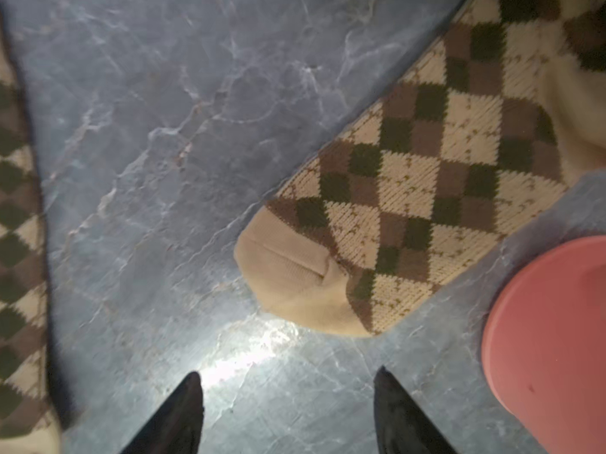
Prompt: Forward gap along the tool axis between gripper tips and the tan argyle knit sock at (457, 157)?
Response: ~5.3 centimeters.

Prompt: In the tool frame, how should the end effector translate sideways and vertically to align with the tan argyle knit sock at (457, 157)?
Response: Right: 6.7 centimeters / up: 5.9 centimeters.

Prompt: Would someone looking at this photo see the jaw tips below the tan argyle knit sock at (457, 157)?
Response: Yes.

